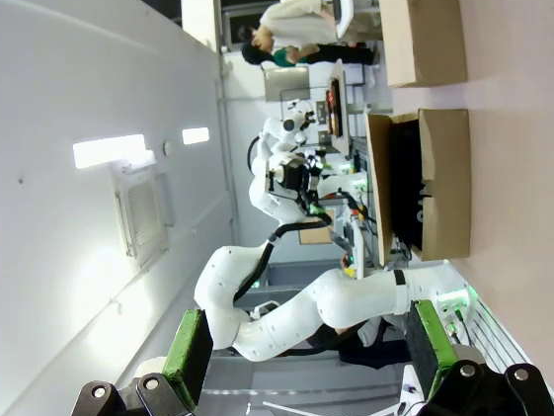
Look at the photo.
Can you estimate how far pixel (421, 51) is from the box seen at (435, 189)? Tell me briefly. Close to 0.21 m.
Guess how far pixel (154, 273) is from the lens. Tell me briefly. 3.11 m from the camera.
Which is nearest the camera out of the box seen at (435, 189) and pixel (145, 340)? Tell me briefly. The nearer one is the box seen at (435, 189).
